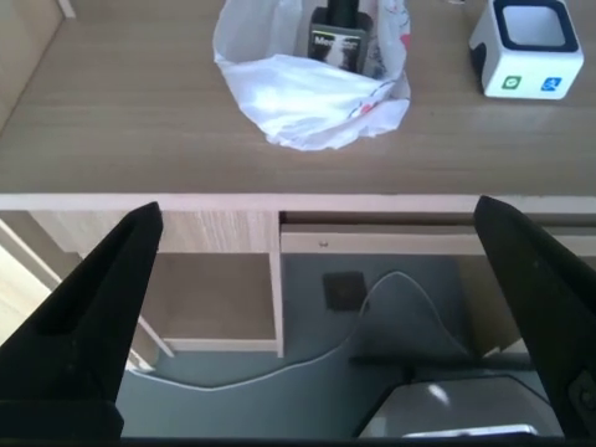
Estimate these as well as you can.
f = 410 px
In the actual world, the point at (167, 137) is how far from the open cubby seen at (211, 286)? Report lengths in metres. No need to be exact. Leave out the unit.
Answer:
0.58
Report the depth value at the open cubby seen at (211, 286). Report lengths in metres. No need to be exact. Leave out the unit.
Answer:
0.97
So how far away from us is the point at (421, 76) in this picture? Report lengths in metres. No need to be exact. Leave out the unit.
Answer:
0.52
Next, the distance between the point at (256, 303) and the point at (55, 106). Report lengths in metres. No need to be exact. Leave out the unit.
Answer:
0.61
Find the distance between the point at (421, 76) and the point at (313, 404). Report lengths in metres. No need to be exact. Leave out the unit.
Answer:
0.74
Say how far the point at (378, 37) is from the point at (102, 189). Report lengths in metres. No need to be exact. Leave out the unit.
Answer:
0.33
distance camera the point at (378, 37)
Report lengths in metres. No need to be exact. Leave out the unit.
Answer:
0.46
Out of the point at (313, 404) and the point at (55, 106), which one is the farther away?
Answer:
point at (313, 404)
